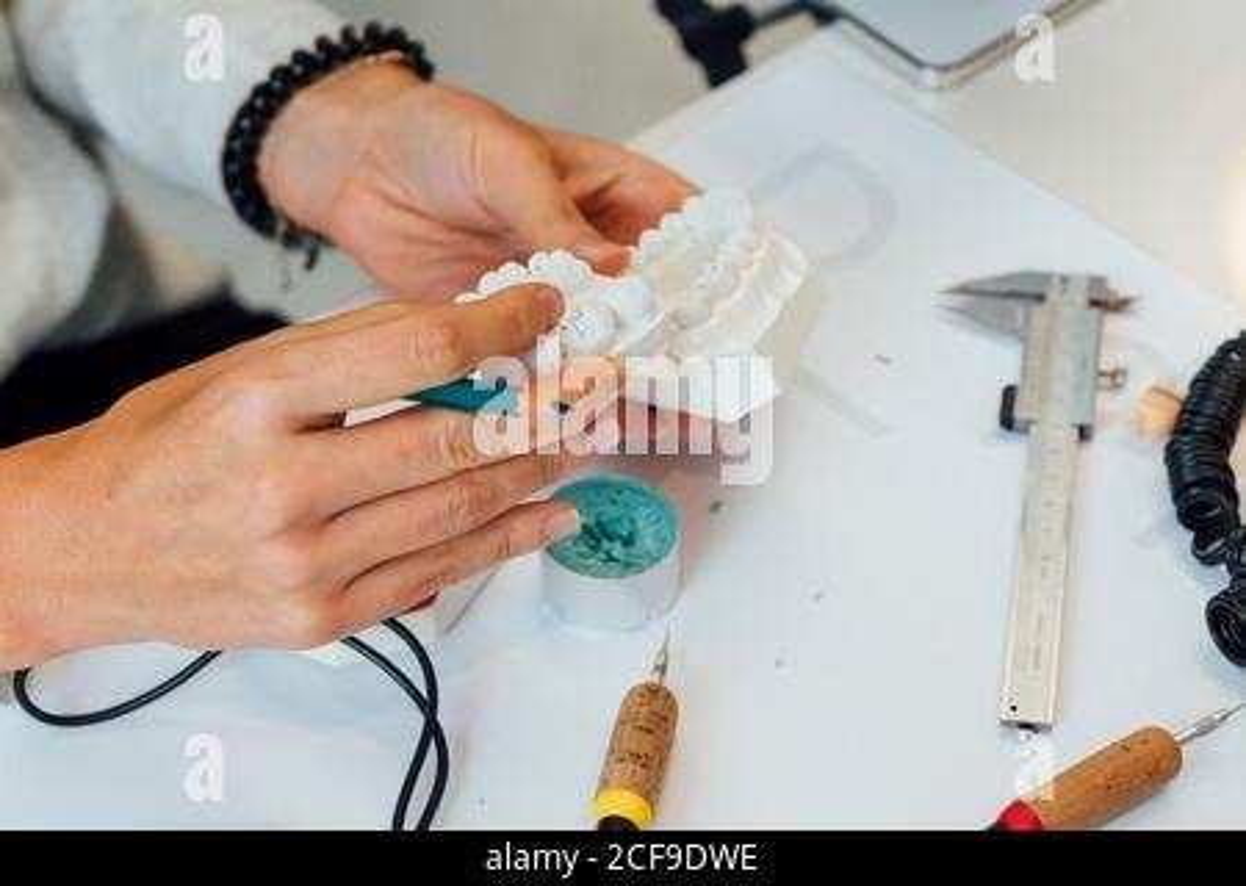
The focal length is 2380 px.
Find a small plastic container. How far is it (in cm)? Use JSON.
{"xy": [616, 557], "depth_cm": 75.7}
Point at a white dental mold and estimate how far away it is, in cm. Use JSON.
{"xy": [674, 305], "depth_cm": 75.0}
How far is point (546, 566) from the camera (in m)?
0.753
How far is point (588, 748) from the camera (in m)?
0.728
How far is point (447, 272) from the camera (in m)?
0.870
